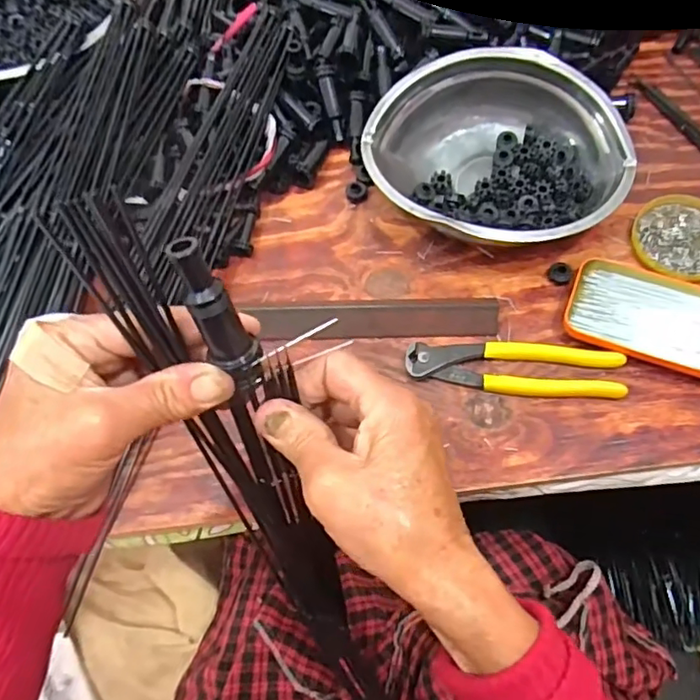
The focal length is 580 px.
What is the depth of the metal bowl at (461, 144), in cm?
49.7
